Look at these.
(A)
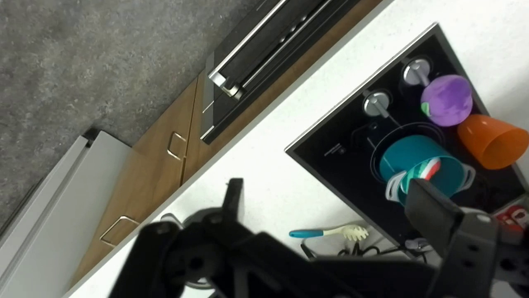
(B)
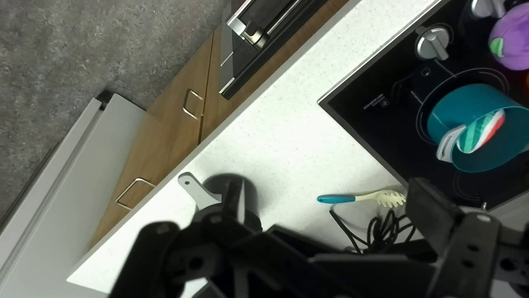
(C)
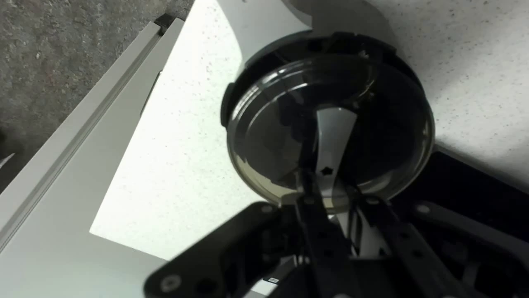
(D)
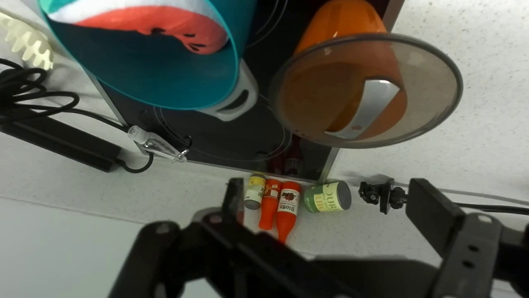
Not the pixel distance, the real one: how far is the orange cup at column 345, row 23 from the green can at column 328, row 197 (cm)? 30.4 centimeters
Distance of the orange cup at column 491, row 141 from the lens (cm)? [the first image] 45.8 centimeters
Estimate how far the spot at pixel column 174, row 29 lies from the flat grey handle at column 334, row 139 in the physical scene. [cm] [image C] 102.9 centimeters
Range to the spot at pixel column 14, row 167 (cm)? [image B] 160.8 centimeters
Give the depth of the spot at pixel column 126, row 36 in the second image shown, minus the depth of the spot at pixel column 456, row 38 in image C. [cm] 103.2 centimeters
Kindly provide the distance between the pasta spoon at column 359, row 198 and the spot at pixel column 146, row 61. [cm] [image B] 110.7 centimeters
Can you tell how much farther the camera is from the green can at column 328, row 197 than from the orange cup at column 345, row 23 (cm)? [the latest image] 26.6 centimeters
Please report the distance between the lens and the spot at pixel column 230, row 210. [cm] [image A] 12.4 centimeters
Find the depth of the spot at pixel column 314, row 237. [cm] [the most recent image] 47.2 centimeters
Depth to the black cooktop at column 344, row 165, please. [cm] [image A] 55.6 centimeters
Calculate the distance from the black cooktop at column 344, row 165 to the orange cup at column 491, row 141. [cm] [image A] 22.5 centimeters
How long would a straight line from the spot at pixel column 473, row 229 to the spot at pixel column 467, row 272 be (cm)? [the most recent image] 3.0 centimeters
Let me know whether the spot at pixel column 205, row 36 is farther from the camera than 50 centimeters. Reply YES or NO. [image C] NO
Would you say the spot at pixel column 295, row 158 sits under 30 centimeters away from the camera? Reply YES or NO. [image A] NO
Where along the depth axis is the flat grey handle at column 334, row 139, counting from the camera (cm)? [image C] 14.8 centimeters
